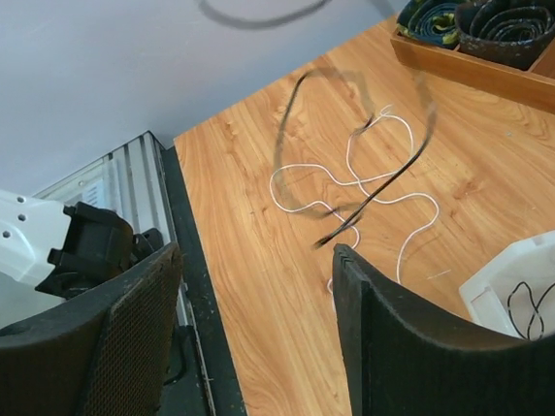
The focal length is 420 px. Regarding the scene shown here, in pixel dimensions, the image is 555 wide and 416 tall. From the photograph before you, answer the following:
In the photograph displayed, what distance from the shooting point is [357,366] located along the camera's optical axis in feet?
0.34

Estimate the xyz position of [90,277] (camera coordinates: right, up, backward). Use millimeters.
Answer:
(-161, -60, -360)

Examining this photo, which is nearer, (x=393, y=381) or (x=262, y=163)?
(x=393, y=381)

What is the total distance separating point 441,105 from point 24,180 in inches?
25.14

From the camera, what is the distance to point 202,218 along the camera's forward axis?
531 mm

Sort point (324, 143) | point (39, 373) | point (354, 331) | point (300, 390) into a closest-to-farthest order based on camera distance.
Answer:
point (39, 373) → point (354, 331) → point (300, 390) → point (324, 143)

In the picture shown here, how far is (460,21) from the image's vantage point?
445 mm

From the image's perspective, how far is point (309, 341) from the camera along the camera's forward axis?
0.39 metres

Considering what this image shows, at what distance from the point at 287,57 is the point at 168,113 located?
0.21 m

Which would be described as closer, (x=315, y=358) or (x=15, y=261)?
(x=15, y=261)

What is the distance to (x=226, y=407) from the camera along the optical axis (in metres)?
0.39

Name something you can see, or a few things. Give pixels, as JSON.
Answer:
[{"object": "thin black cable", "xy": [288, 110]}]

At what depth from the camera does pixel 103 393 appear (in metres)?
0.08

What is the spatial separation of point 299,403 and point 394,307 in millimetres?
315

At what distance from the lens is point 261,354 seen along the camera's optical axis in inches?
15.85

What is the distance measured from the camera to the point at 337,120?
1.765 feet

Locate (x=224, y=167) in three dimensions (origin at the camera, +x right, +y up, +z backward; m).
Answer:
(-0.072, 0.056, -0.568)

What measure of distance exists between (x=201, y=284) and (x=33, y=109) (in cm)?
37.0
